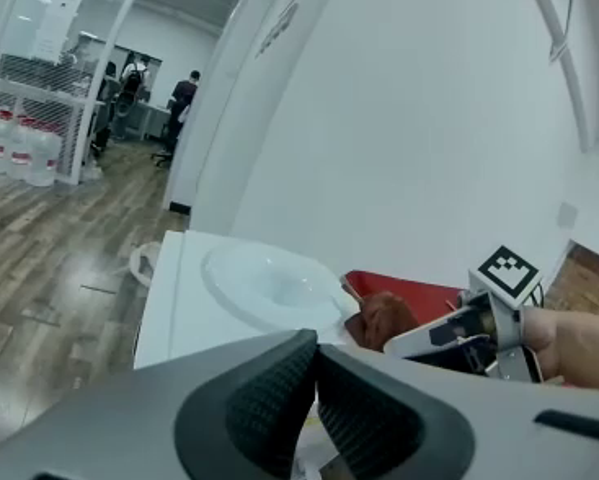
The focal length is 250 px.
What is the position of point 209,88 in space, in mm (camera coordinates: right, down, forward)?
(-793, -1297, 1861)

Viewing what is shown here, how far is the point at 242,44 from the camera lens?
5.783ft

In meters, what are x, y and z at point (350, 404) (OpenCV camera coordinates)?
(0.018, 0.062, 0.082)

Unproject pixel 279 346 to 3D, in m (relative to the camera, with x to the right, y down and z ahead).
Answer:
(-0.008, 0.042, 0.092)

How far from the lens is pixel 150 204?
7.233 ft

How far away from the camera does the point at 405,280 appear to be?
0.861m

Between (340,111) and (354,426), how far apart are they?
1.860ft

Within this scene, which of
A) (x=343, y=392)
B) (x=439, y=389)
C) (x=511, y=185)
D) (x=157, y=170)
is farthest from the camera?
(x=157, y=170)

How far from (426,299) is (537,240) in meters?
1.462

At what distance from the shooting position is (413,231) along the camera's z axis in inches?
30.52

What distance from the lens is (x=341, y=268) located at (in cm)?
73.1

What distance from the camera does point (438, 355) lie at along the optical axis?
0.213 metres

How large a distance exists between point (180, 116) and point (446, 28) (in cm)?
364.2

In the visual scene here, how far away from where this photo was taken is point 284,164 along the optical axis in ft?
1.726

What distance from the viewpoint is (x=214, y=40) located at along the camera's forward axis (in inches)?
142.69

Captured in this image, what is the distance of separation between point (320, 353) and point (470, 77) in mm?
904

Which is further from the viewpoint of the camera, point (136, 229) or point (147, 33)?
point (147, 33)

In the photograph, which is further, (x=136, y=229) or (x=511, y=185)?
(x=136, y=229)

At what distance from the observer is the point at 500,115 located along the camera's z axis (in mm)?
692

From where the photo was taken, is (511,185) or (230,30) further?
(230,30)

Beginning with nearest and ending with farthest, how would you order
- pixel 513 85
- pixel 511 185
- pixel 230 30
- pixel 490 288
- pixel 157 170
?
pixel 490 288 < pixel 513 85 < pixel 511 185 < pixel 230 30 < pixel 157 170

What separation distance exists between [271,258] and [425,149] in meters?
0.578

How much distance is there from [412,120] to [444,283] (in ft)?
2.509
